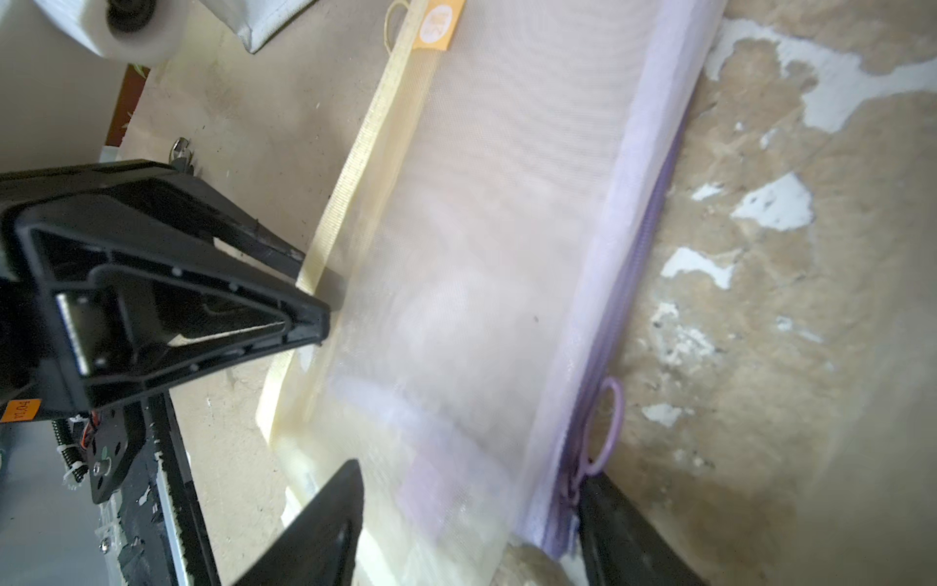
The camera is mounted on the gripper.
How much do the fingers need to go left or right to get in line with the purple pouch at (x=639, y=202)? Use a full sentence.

In the left-right direction, the purple pouch at (x=639, y=202) is displaced from the claw by 5 cm right.

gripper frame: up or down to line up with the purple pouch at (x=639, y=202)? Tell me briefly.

It's up.

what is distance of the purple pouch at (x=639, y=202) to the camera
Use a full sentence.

Measured from the camera, the purple pouch at (x=639, y=202) is 10 cm away.

